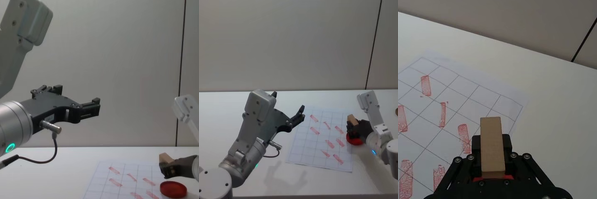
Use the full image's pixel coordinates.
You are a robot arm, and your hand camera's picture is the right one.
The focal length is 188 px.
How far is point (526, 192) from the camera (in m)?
0.10
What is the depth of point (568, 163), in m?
0.25
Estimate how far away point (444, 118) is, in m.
0.27
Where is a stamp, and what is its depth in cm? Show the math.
Location: (491, 143)
Opposite edges: (481, 148), (503, 147)
Span in the image = √((503 - 481)² + (148 - 147)²) = 22 px
Physical span ≈ 1.8 cm
Depth = focal length · physical span / span in the image = 188 · 1.8 / 22 = 15.4 cm
